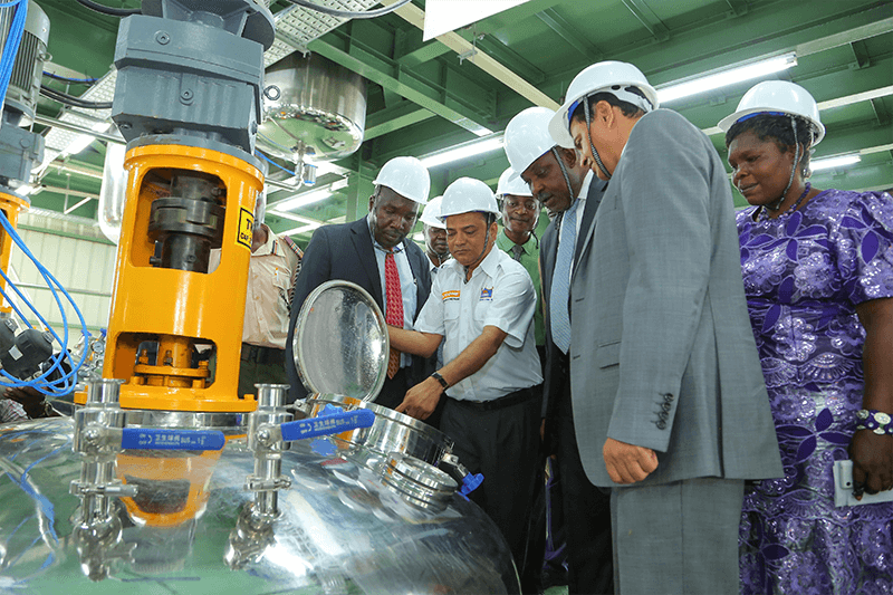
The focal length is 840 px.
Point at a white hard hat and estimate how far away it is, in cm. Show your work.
Location: (602, 84)
Edges: (549, 122), (642, 74)
Apparent size = sqrt((642 - 549)**2 + (122 - 74)**2) = 105 px
Actual size ~ 28.8 cm
Depth = focal length * actual size / apparent size = 840 * 28.8 / 105 = 230.4 cm
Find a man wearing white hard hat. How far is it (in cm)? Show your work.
Location: (661, 338)
Edges: (630, 66), (692, 593)
Apparent size = sqrt((692 - 630)**2 + (593 - 66)**2) = 531 px
Actual size ~ 118.0 cm
Depth = focal length * actual size / apparent size = 840 * 118.0 / 531 = 186.7 cm
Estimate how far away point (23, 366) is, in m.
2.73
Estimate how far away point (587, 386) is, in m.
1.99
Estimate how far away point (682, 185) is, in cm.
189.8
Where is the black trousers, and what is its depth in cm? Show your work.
Location: (499, 460)
Edges: (488, 411), (521, 567)
Apparent size = sqrt((521 - 488)**2 + (567 - 411)**2) = 159 px
Actual size ~ 55.8 cm
Depth = focal length * actual size / apparent size = 840 * 55.8 / 159 = 294.8 cm
